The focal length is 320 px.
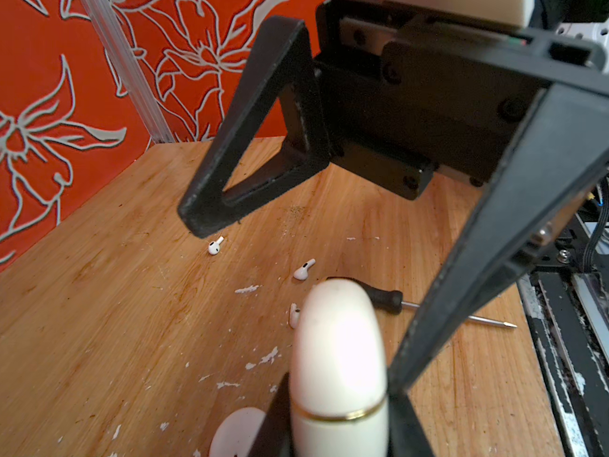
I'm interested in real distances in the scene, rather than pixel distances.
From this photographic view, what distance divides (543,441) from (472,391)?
1.99 inches

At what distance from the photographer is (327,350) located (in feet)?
0.226

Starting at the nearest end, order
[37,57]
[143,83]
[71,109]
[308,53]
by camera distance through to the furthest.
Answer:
[308,53] → [37,57] → [71,109] → [143,83]

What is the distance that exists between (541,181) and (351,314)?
2.07 inches

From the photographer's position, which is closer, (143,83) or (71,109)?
(71,109)

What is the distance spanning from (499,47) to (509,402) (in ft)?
0.830

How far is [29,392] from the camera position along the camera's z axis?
36.0 centimetres

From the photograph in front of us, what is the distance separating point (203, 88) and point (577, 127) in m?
0.791

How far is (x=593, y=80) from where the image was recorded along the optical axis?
0.069 meters

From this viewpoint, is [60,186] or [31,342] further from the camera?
[60,186]

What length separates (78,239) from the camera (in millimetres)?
551

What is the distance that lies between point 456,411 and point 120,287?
16.24 inches

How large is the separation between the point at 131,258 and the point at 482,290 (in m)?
0.492

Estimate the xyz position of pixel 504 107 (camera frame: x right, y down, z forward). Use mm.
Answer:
(59, -33, 85)

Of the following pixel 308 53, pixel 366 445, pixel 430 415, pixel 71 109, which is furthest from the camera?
pixel 71 109

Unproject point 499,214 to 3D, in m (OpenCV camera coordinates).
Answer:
(0.045, -0.003, 0.069)

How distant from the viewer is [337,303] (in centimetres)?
7.9

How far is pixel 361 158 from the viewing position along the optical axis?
0.146m

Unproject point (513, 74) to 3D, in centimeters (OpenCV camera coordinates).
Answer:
(5.7, -3.9, 7.9)

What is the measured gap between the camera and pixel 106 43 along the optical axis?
70.4 centimetres

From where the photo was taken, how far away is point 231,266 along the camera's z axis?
1.386ft

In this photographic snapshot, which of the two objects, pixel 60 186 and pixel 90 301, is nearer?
pixel 90 301

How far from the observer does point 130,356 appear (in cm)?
36.1
